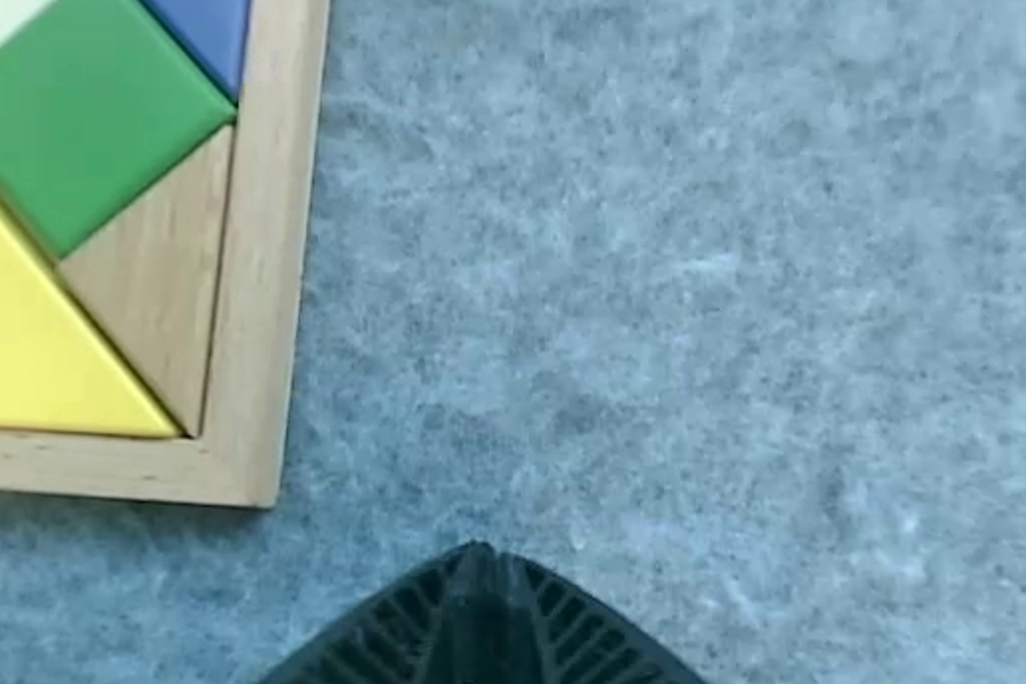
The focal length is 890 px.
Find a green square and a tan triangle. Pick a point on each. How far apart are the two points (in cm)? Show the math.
Green square: at (88, 104), depth ≈ 13.8 cm
Tan triangle: at (146, 273), depth ≈ 13.5 cm
Offset across the image ≈ 2.8 cm
Depth offset = 13.8 - 13.5 = 0.3 cm
Total distance = √(offset across the image² + depth offset²) = √(2.8² + 0.3²) = 2.8 cm
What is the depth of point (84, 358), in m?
0.133
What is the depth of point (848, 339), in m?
0.138
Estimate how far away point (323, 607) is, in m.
0.136
